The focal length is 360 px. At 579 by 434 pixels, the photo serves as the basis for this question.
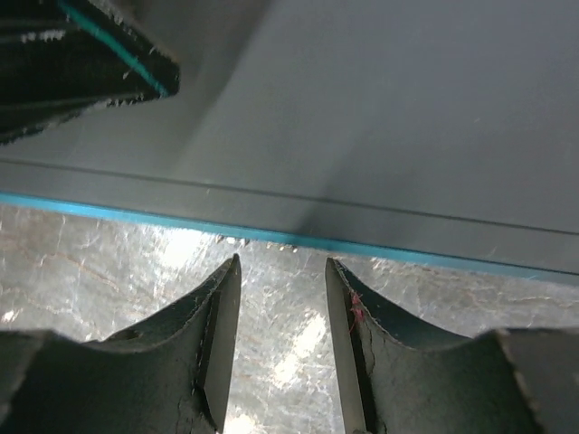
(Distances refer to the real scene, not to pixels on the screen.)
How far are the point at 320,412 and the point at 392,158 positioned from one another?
0.155 m

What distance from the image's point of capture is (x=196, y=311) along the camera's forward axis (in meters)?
0.090

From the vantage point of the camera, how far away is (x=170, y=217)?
6.11 inches

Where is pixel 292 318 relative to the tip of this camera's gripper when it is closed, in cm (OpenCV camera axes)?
(0.5, 3.6, 5.2)

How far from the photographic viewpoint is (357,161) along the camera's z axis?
0.142 meters

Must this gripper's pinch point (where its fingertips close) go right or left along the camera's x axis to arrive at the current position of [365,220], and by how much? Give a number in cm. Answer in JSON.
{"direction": "right", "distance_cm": 3.3}

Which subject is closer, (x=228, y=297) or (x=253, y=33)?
(x=228, y=297)

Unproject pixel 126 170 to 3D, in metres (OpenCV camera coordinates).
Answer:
(-0.071, -0.021, 0.155)

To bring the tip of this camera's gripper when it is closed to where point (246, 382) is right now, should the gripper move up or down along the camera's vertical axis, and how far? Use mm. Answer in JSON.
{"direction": "down", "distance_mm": 77}

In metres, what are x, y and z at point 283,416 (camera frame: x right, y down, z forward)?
(-0.003, 0.119, 0.211)

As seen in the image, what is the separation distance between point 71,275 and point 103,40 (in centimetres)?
16.7

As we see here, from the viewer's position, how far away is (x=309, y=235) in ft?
0.486

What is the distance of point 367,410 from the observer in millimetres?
75

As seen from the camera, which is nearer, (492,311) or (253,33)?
(253,33)

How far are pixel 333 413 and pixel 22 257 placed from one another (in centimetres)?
21.3

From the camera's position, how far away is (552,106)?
0.424 feet

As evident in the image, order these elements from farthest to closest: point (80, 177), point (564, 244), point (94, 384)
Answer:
point (80, 177), point (564, 244), point (94, 384)

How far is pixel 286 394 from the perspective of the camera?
8.20 inches

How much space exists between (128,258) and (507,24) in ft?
0.703

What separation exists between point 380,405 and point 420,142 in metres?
0.102

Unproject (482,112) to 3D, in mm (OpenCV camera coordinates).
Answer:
(74, -40, 133)

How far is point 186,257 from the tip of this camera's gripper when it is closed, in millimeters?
78

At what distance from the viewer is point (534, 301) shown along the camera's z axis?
0.182 meters

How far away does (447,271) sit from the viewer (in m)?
0.185

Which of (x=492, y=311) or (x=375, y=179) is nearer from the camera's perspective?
(x=375, y=179)

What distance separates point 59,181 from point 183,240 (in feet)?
0.223

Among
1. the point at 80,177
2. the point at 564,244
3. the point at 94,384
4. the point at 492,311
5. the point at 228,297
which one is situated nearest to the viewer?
the point at 94,384
